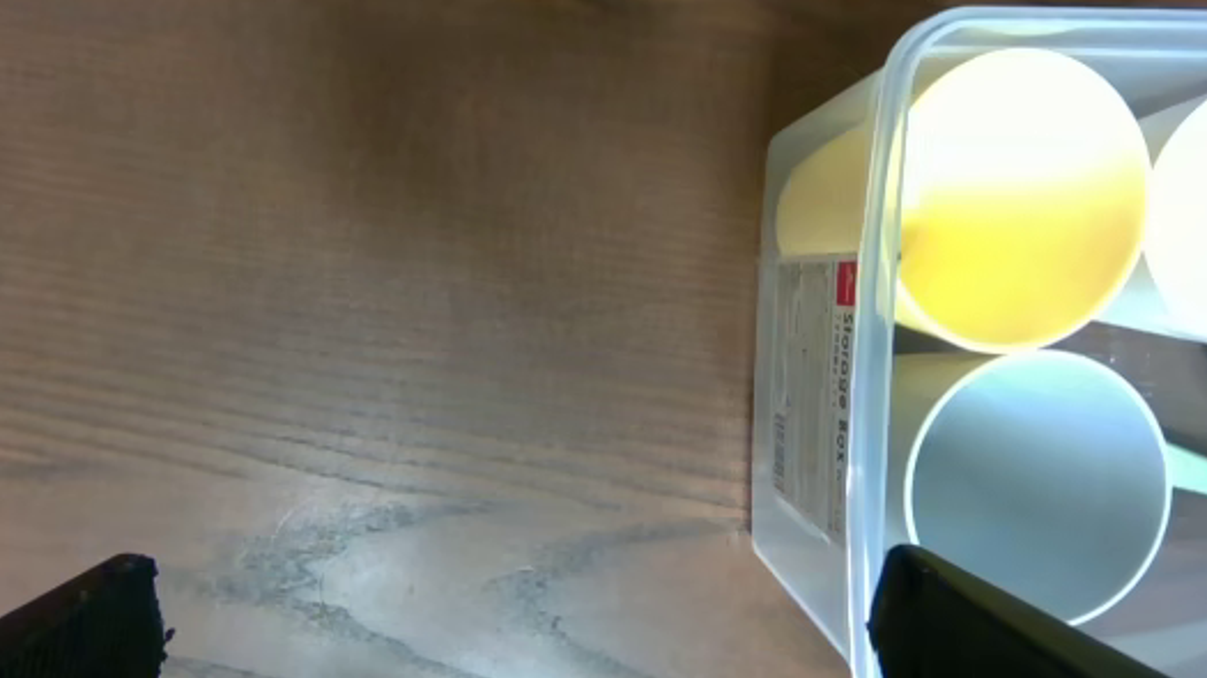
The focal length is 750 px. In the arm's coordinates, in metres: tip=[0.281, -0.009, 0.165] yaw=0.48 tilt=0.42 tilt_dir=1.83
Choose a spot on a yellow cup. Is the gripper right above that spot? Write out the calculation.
Yellow cup: at (1026, 171)
Going straight down, the gripper lands at: (451, 396)
Gap right in the picture ~ 0.164 m
Gap up in the picture ~ 0.076 m
Picture right, in the arm's axes = (cos(yaw), sin(yaw)) = (cos(0.48), sin(0.48)) = (0.887, 0.462)
Picture up, in the arm's axes = (-sin(yaw), cos(yaw)) = (-0.462, 0.887)
Move = gap right * picture right + gap up * picture up = 0.164 * (0.887, 0.462) + 0.076 * (-0.462, 0.887) = (0.110, 0.143) m
New position = tip + move = (0.281, -0.009) + (0.110, 0.143) = (0.391, 0.134) m
Length of the move = sqrt(0.110**2 + 0.143**2) = 0.180 m
Lined up (within 0.02 m)? 0.180 >= 0.02, so no
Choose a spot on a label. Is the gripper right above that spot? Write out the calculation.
Label: at (810, 343)
Going straight down, the gripper lands at: (451, 396)
Gap right in the picture ~ 0.106 m
Gap up in the picture ~ 0.024 m
Picture right, in the arm's axes = (cos(yaw), sin(yaw)) = (cos(0.48), sin(0.48)) = (0.887, 0.462)
Picture up, in the arm's axes = (-sin(yaw), cos(yaw)) = (-0.462, 0.887)
Move = gap right * picture right + gap up * picture up = 0.106 * (0.887, 0.462) + 0.024 * (-0.462, 0.887) = (0.083, 0.070) m
New position = tip + move = (0.281, -0.009) + (0.083, 0.070) = (0.364, 0.061) m
Length of the move = sqrt(0.083**2 + 0.070**2) = 0.109 m
Lined up (within 0.02 m)? 0.109 >= 0.02, so no
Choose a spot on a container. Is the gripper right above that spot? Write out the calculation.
Container: at (1157, 51)
Going straight down, the gripper lands at: (451, 396)
Gap right in the picture ~ 0.177 m
Gap up in the picture ~ 0.102 m
Picture right, in the arm's axes = (cos(yaw), sin(yaw)) = (cos(0.48), sin(0.48)) = (0.887, 0.462)
Picture up, in the arm's axes = (-sin(yaw), cos(yaw)) = (-0.462, 0.887)
Move = gap right * picture right + gap up * picture up = 0.177 * (0.887, 0.462) + 0.102 * (-0.462, 0.887) = (0.110, 0.172) m
New position = tip + move = (0.281, -0.009) + (0.110, 0.172) = (0.391, 0.163) m
Length of the move = sqrt(0.110**2 + 0.172**2) = 0.204 m
Lined up (within 0.02 m)? 0.204 >= 0.02, so no
